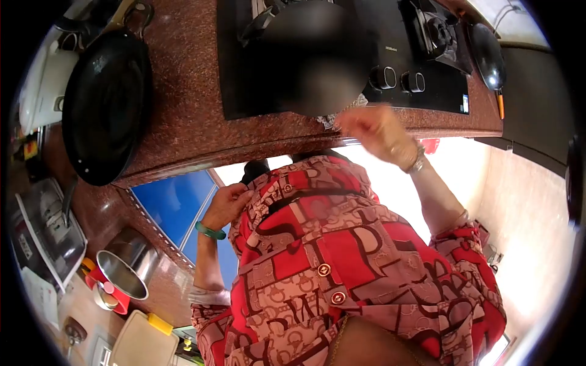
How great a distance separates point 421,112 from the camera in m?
0.395

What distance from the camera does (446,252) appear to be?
185 millimetres

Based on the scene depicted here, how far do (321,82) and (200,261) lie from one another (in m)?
0.397

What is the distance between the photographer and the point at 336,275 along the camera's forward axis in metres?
0.154

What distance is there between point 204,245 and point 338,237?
0.246 meters

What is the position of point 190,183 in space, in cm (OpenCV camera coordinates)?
(-63.5, 0.3, 103.7)

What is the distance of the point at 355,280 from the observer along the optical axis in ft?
0.482

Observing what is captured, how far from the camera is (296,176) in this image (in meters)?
0.308

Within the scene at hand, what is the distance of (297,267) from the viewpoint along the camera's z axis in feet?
0.546

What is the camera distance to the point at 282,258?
181 mm

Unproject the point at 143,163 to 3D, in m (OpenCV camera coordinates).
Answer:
(-0.332, -0.043, 0.314)

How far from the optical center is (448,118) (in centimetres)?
41.0

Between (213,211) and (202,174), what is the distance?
798 millimetres

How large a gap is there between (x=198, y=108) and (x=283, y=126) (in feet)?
0.579

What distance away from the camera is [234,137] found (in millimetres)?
346

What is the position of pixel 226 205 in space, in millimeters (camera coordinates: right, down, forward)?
(-125, 42, 329)

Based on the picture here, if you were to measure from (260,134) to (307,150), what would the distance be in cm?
10.3
